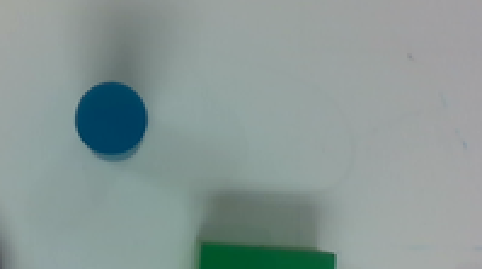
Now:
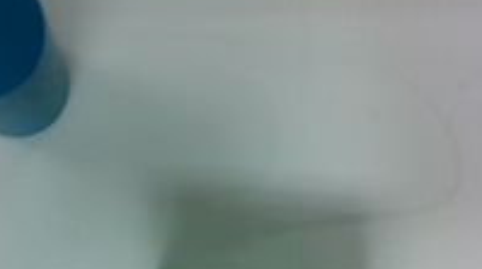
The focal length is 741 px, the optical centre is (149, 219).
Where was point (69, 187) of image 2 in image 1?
[144, 190]
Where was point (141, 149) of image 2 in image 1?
[186, 168]
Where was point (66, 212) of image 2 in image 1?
[142, 204]
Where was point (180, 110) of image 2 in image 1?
[209, 145]
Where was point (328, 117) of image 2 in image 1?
[295, 149]
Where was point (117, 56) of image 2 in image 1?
[172, 114]
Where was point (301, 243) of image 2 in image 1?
[279, 223]
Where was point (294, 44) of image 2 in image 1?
[276, 106]
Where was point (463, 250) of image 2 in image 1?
[374, 227]
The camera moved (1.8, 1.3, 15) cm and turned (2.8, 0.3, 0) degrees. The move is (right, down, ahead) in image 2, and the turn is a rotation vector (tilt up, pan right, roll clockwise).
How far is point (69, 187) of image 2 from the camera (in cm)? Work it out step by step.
In image 1: (144, 190)
Lens distortion: small
Without the rotation = (144, 190) rotated by (-2.8, -0.3, 0) degrees = (140, 226)
Parallax in x = 140 − 69 = 71 px
Pixels from centre = 140 − 149 = -9 px
Depth = (focal length × move right − pixels from centre × move ahead) ÷ parallax = (741 × 1.8 − (-9) × 15) ÷ 71 = (1333.8 − (-135)) ÷ 71 = 1468.8 ÷ 71 = 20.7 cm
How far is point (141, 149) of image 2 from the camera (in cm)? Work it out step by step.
In image 1: (186, 168)
Lens distortion: small
Without the rotation = (186, 168) rotated by (-2.8, -0.3, 0) degrees = (182, 204)
Parallax in y = 204 − 149 = 55 px
Pixels from centre = 204 − 219 = -15 px
Depth = (focal length × move down − pixels from centre × move ahead) ÷ parallax = (741 × 1.3 − (-15) × 15) ÷ 55 = (963.3 − (-225)) ÷ 55 = 1188.3 ÷ 55 = 21.6 cm
